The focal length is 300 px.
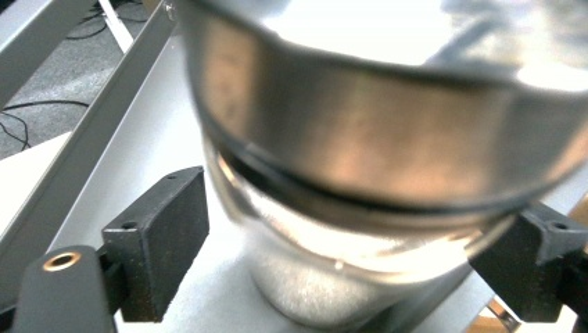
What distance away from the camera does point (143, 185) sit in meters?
0.185

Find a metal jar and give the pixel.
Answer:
[361, 172]

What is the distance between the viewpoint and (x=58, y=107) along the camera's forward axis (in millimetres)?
1315

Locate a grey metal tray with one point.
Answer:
(172, 110)

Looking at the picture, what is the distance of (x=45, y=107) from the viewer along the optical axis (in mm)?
1301

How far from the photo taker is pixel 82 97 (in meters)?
1.372

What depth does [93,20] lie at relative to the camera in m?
1.747

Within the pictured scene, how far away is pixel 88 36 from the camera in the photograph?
1.703 meters
